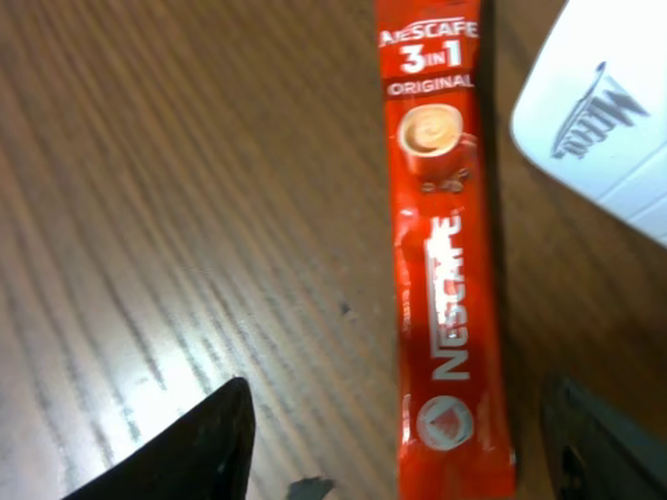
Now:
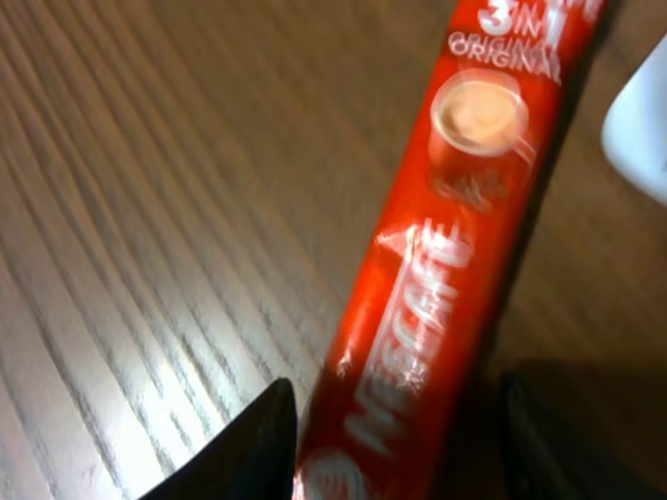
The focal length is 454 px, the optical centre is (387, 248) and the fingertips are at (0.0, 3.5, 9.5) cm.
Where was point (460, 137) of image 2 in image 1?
[423, 148]
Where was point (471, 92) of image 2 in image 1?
[417, 116]
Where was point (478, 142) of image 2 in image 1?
[436, 147]
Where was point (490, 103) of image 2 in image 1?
[433, 118]
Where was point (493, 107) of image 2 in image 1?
[436, 120]
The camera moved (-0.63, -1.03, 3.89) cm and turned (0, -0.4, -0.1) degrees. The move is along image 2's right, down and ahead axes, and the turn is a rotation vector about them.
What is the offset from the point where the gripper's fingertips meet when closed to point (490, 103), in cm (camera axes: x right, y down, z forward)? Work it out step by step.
Same point in image 1: (433, 118)
Lens distortion: small
Without the rotation = (433, 118) rotated by (0, 0.4, 0.1) degrees = (436, 118)
Shift in x = 436 − 490 = -54 px
Pixels from centre = 436 − 387 = 49 px
Depth = (focal length × move right − pixels from centre × move ahead) ÷ shift = (454 × (-0.63) − 49 × 3.89) ÷ (-54) = (-286.02 − 190.61) ÷ (-54) = -476.63 ÷ (-54) = 8.8 cm
Right of the camera = (x − centre x) × depth ÷ focal length = (490 − 387) × 8.8 ÷ 454 = 2.0 cm
Down from the camera = (y − centre y) × depth ÷ focal length = (103 − 248) × 8.8 ÷ 454 = -2.8 cm
Offset = (right, down, depth) − fingertips = (2.0, -2.8, 8.8) − (0.0, 3.5, 9.5) = (2.0, -6.3, -0.7) cm
Between the fingers? no
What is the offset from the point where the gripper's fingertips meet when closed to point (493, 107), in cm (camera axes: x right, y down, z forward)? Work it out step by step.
Same point in image 1: (436, 120)
Lens distortion: small
Without the rotation = (436, 120) rotated by (0, 0.4, 0.1) degrees = (439, 120)
Shift in x = 439 − 493 = -54 px
Pixels from centre = 439 − 387 = 52 px
Depth = (focal length × move right − pixels from centre × move ahead) ÷ shift = (454 × (-0.63) − 52 × 3.89) ÷ (-54) = (-286.02 − 202.28) ÷ (-54) = -488.3 ÷ (-54) = 9.0 cm
Right of the camera = (x − centre x) × depth ÷ focal length = (493 − 387) × 9.0 ÷ 454 = 2.1 cm
Down from the camera = (y − centre y) × depth ÷ focal length = (107 − 248) × 9.0 ÷ 454 = -2.8 cm
Offset = (right, down, depth) − fingertips = (2.1, -2.8, 9.0) − (0.0, 3.5, 9.5) = (2.1, -6.3, -0.5) cm
Between the fingers? no
